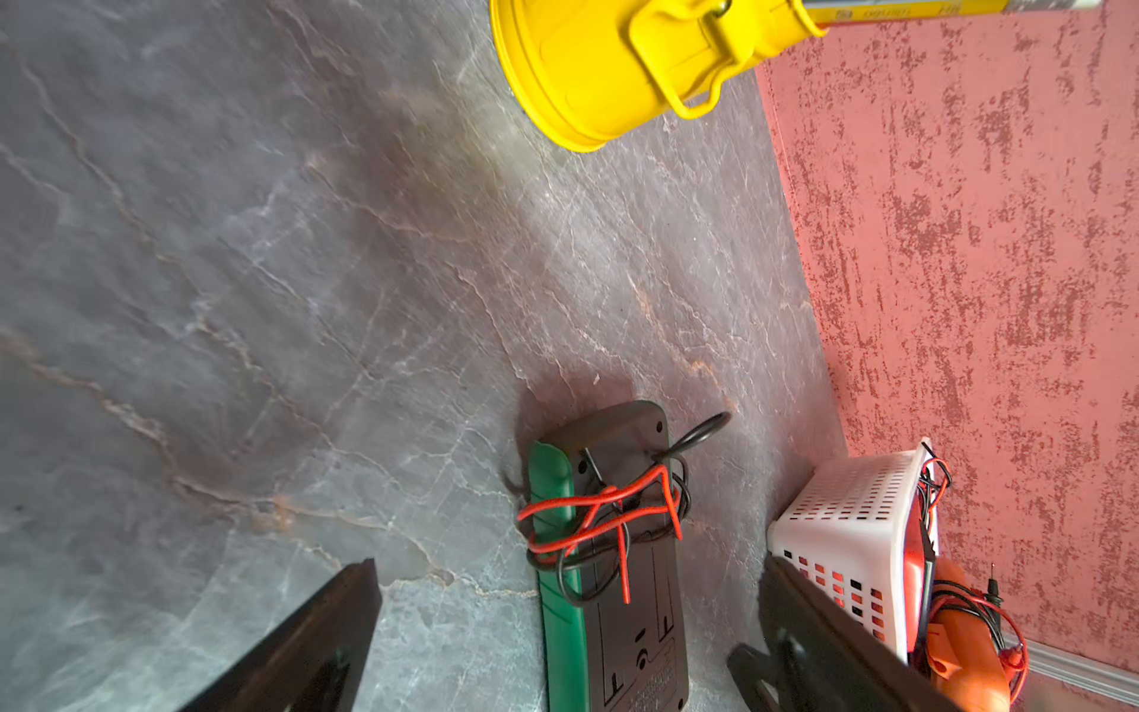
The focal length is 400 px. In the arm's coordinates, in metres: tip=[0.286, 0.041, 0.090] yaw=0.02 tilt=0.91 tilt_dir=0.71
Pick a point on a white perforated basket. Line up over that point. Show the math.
White perforated basket: at (840, 530)
Going straight down, the gripper lands at: (419, 505)
Offset right in the image ≈ 0.338 m
Offset up in the image ≈ -0.077 m
Image right, in the arm's axes = (cos(yaw), sin(yaw)) = (cos(0.02), sin(0.02)) = (1.000, 0.020)
Image up, in the arm's axes = (-sin(yaw), cos(yaw)) = (-0.020, 1.000)
Move = offset right · image right + offset up · image up = 0.338 · (1.000, 0.020) + (-0.077) · (-0.020, 1.000) = (0.340, -0.070) m
Goal = tip + move = (0.286, 0.041) + (0.340, -0.070) = (0.626, -0.029) m
Length of the move = √(0.340² + (-0.070)²) = 0.347 m
Lined up to begin with (within 0.02 m)? 0.347 ≥ 0.02, so no
